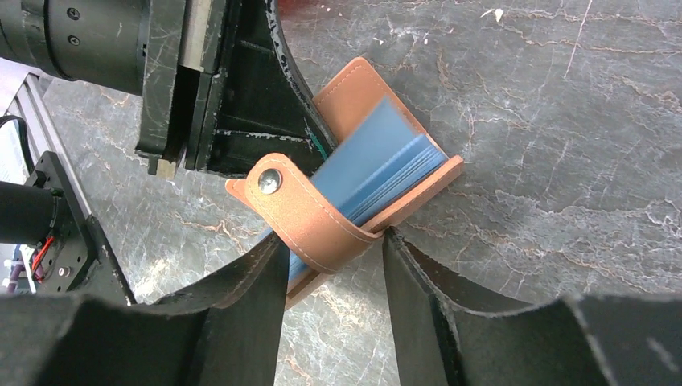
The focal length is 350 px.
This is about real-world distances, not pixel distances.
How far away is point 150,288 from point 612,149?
1.089 feet

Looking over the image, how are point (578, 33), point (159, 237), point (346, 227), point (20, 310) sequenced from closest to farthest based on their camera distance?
point (20, 310) → point (346, 227) → point (578, 33) → point (159, 237)

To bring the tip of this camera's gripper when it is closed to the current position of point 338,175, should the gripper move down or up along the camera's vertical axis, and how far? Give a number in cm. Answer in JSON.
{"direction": "up", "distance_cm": 2.5}

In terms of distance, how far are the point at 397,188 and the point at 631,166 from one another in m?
0.110

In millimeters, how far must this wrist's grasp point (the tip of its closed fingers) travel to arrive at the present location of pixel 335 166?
29

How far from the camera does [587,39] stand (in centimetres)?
17.3

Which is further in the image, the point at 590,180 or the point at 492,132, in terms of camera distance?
the point at 492,132

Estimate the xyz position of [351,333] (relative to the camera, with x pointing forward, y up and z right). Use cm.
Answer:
(19.9, -8.0, 0.7)

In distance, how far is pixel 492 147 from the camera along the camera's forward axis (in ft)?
0.602

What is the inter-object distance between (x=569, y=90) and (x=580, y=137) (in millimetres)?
25

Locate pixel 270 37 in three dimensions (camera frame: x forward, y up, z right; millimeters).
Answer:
(138, 63, -27)

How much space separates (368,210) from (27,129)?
23.45 inches

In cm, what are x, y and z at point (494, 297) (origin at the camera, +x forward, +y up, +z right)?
(7.6, -2.3, 3.4)

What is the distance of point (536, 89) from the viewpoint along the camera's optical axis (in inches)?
7.05

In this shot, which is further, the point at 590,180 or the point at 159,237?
the point at 159,237

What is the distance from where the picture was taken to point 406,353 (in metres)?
0.099

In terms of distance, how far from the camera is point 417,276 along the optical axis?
0.299 ft

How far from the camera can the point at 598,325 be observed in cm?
3.3

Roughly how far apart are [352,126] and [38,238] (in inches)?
15.09

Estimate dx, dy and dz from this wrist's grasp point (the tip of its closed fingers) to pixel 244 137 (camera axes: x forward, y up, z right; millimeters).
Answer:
(15, 43, -43)

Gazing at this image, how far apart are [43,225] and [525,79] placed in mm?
457

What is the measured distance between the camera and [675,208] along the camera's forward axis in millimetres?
144

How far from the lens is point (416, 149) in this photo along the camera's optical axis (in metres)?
0.133

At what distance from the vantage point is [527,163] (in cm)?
17.4

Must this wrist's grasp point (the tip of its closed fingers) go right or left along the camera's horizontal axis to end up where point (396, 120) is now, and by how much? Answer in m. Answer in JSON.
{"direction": "right", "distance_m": 0.025}

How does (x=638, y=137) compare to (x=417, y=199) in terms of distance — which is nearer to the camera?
(x=417, y=199)

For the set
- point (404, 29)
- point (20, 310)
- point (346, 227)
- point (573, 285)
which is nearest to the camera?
point (20, 310)
